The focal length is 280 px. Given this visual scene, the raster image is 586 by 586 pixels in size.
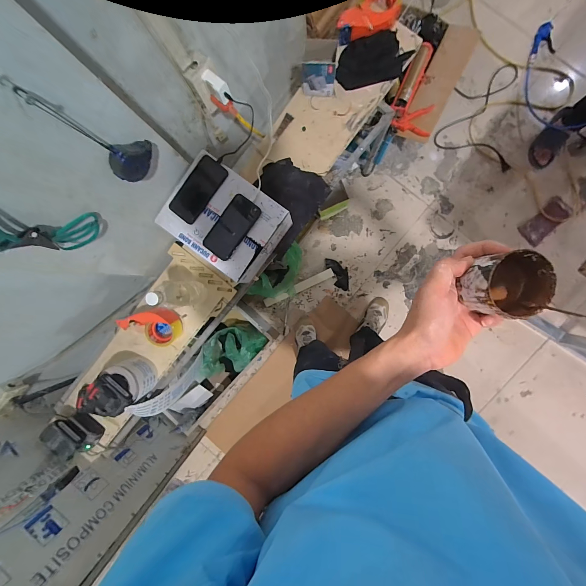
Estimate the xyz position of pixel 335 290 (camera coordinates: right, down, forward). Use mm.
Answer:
(206, -10, 1357)

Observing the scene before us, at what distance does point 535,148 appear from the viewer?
4.166ft

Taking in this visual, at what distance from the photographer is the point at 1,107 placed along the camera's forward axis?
346 millimetres

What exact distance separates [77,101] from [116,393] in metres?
0.707

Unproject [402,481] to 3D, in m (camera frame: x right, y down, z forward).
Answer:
(0.085, 0.148, 0.217)

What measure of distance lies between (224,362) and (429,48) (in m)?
1.523

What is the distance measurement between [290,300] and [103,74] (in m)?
1.029

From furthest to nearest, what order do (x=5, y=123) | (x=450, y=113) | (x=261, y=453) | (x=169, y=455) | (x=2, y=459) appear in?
(x=450, y=113) > (x=169, y=455) > (x=2, y=459) > (x=5, y=123) > (x=261, y=453)

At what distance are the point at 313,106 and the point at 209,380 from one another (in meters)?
1.215

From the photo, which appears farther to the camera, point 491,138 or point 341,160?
point 491,138

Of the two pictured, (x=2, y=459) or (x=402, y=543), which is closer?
(x=402, y=543)

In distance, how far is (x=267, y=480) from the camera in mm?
292

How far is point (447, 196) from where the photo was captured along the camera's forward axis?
1298mm

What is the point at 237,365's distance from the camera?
4.016ft

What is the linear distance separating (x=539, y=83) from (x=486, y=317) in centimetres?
163.0

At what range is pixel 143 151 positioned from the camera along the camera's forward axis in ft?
1.722

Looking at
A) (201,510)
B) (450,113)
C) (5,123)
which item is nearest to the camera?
(201,510)

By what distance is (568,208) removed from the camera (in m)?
1.241

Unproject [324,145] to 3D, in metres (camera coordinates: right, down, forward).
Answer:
(0.094, -0.441, 0.833)

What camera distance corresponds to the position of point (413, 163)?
1308 mm

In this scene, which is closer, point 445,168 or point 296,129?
point 296,129

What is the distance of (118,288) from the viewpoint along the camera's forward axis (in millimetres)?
1019

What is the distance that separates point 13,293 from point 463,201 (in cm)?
163.3
